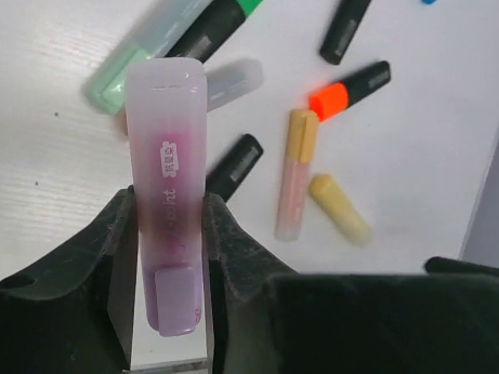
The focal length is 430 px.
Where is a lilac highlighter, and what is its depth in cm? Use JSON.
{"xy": [165, 89], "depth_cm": 11.6}
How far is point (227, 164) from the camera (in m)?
0.33
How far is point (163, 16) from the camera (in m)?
0.27
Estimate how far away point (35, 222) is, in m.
0.27
